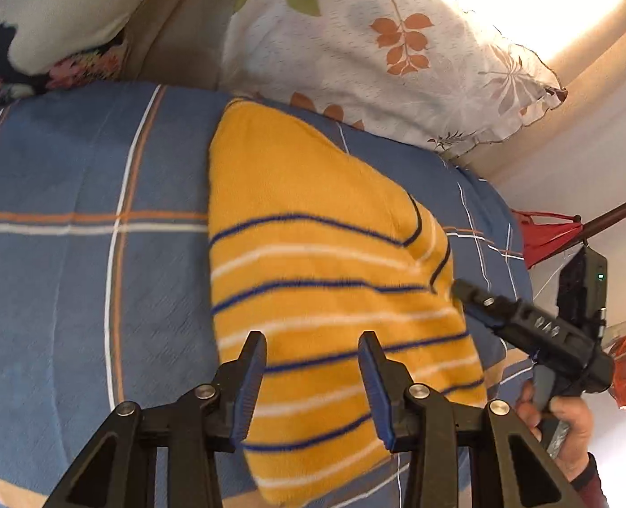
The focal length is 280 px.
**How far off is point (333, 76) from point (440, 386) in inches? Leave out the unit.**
12.1

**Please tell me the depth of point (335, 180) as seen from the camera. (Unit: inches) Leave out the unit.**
7.7

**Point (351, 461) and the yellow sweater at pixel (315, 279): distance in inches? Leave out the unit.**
4.4

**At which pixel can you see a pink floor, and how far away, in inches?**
not in the image

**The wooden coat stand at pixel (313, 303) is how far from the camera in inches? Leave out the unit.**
can't see any wooden coat stand

